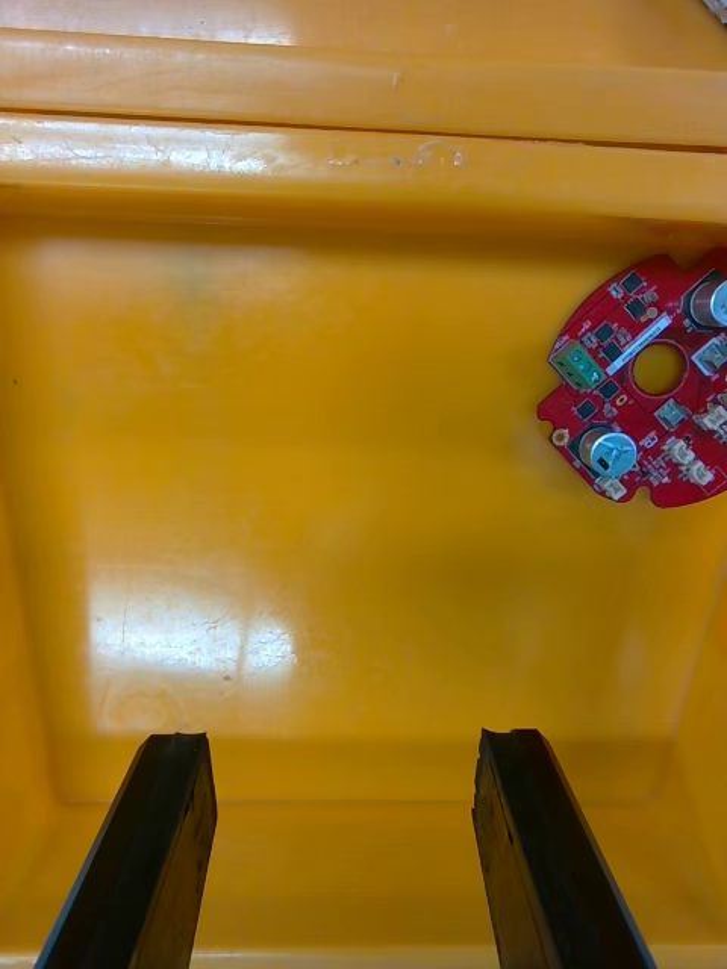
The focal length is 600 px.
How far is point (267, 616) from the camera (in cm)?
25.4
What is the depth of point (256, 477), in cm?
23.2
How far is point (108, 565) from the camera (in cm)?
24.3
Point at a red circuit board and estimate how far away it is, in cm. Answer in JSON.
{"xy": [614, 324], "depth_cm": 21.2}
